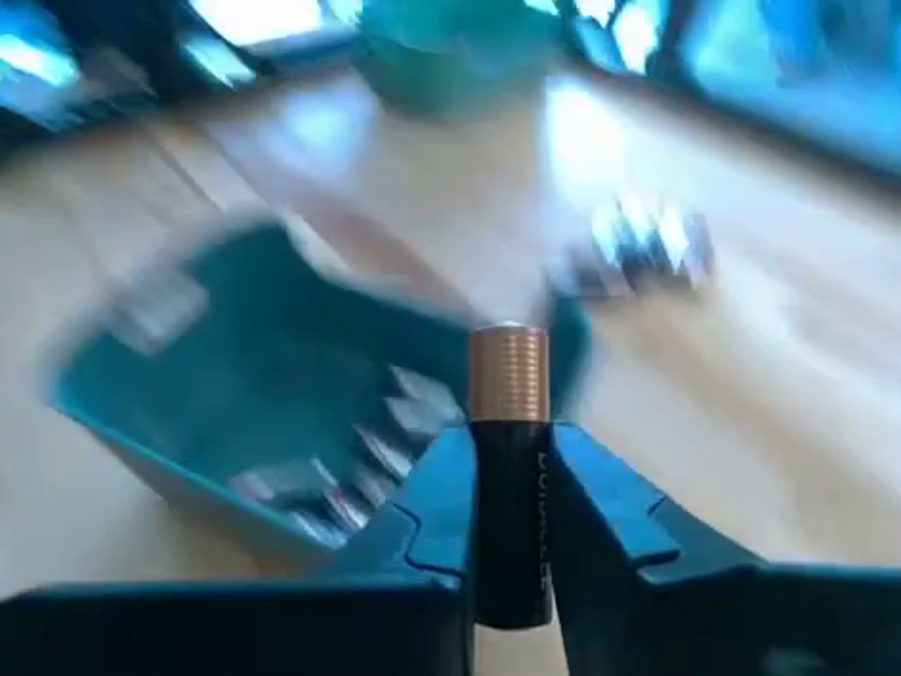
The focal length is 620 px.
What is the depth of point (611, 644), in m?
0.068
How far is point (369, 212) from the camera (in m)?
0.468
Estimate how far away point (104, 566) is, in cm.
27.3
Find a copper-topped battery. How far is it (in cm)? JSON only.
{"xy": [506, 478], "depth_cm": 9.7}
